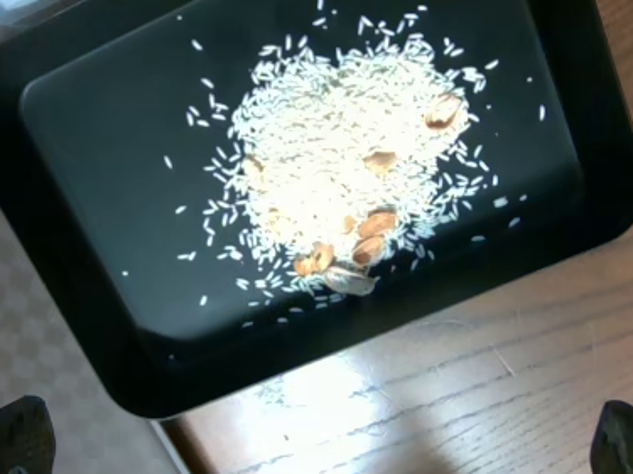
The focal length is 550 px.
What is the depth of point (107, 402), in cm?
31.1
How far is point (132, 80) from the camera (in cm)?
26.7
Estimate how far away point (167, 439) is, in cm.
31.4
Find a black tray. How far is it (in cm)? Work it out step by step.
Location: (71, 96)
Edges: (26, 246), (596, 15)
Size in pixels = √((596 − 26)² + (246 − 15)²) = 615 px
Real size ≈ 27.2 cm
Distance = focal length × real size / size in pixels = 550 × 27.2 / 615 = 24.3 cm
